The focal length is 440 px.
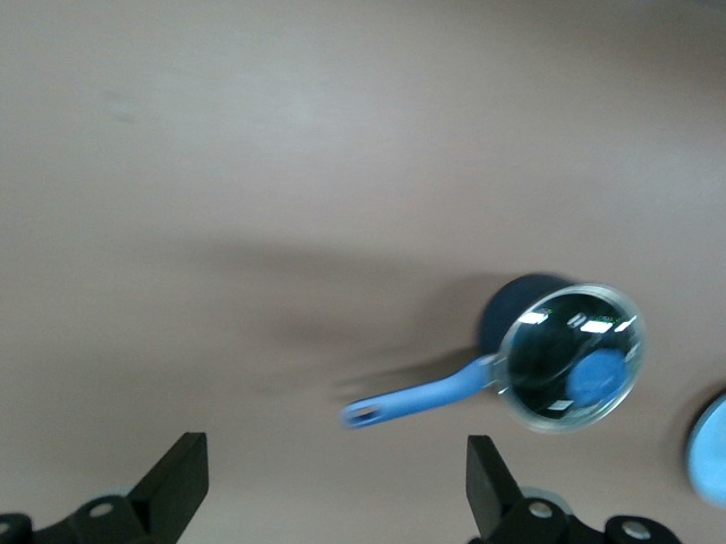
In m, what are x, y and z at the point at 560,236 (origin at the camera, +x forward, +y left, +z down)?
(0.539, -0.239, -0.050)

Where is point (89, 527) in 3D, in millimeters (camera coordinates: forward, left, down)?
(98, 62, 56)

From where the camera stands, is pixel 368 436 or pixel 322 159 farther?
pixel 368 436

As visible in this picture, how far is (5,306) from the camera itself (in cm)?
46.8

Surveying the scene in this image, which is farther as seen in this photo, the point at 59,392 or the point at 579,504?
the point at 579,504

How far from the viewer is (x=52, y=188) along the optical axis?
448mm

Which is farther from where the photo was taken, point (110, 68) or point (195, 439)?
point (110, 68)

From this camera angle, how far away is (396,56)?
46.6 centimetres

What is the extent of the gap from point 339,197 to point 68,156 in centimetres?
28.0

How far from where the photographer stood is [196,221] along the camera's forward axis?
1.561 feet

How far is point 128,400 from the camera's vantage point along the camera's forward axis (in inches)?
20.06

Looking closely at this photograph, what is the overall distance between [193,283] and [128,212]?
0.328 feet

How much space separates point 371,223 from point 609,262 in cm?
31.1

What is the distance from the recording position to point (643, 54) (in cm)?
50.2

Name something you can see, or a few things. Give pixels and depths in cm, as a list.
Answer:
- pot (567,354): 46.4 cm

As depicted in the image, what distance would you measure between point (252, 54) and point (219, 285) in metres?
0.246

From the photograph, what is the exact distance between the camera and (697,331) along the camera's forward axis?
598 mm

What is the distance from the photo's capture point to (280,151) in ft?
1.548
